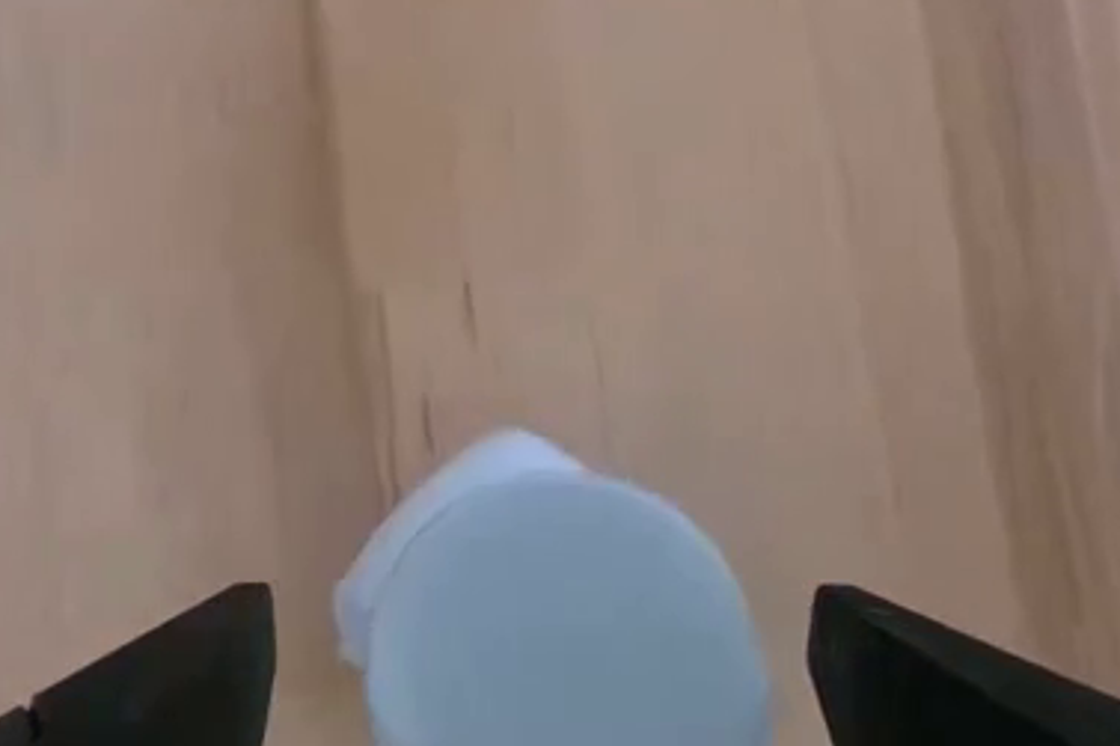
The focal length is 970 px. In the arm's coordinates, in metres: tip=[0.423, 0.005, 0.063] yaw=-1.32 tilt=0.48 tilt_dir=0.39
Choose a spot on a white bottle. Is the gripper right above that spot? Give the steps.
White bottle: at (545, 625)
Spot straight below the gripper: (555, 620)
Offset right in the image ≈ -0.001 m
Offset up in the image ≈ -0.001 m
Image right, in the arm's axes = (cos(yaw), sin(yaw)) = (cos(-1.32), sin(-1.32)) = (0.248, -0.969)
Image up, in the arm's axes = (-sin(yaw), cos(yaw)) = (0.969, 0.248)
Move = offset right × image right + offset up × image up = -0.001 × (0.248, -0.969) + (-0.001) × (0.969, 0.248) = (-0.001, 0.001) m
New position = tip + move = (0.423, 0.005) + (-0.001, 0.001) = (0.422, 0.006) m
Distance to move = √((-0.001)² + 0.001²) = 0.001 m
Lined up (within 0.02 m)? 0.001 < 0.02, so yes
